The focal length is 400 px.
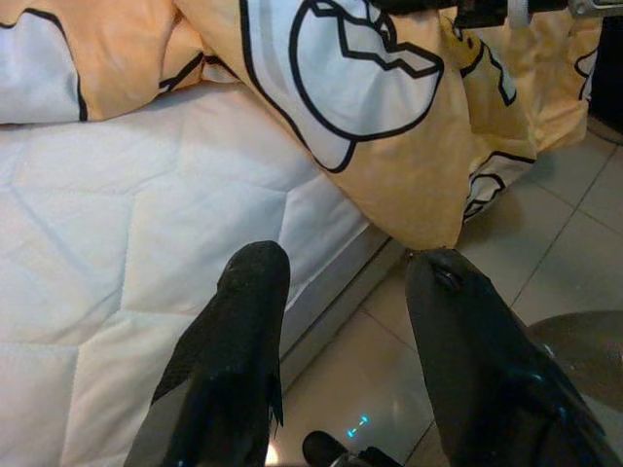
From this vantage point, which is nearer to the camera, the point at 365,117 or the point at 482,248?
the point at 365,117

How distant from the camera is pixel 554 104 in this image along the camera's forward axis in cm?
72.9

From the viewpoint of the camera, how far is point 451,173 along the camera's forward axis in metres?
0.39

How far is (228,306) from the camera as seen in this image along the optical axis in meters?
0.07

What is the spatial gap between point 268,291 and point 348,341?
802mm

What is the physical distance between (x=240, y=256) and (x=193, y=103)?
264mm

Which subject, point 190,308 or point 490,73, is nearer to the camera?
point 190,308

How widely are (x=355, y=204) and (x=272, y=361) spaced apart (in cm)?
32.0

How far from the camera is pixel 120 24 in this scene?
11.44 inches

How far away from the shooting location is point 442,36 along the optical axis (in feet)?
1.07

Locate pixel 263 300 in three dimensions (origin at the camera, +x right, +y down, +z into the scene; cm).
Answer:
(-1.0, 1.2, 7.8)

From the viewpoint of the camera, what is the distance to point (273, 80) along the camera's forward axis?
292 mm

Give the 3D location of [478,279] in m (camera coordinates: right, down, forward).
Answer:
(0.033, 0.009, 0.081)

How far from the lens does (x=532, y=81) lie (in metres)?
0.51

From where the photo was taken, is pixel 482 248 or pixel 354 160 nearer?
pixel 354 160

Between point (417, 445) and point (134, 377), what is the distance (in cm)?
66.7

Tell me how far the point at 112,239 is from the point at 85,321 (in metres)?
0.06

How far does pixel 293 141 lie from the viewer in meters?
0.33

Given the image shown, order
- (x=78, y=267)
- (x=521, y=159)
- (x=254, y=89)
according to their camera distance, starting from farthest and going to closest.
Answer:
(x=521, y=159) → (x=254, y=89) → (x=78, y=267)

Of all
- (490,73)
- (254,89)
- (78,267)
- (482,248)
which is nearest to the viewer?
(78,267)

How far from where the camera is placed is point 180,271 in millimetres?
291

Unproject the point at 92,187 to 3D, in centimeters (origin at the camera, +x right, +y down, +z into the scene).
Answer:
(-16.3, -3.6, 28.9)

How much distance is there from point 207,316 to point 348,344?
80.8cm
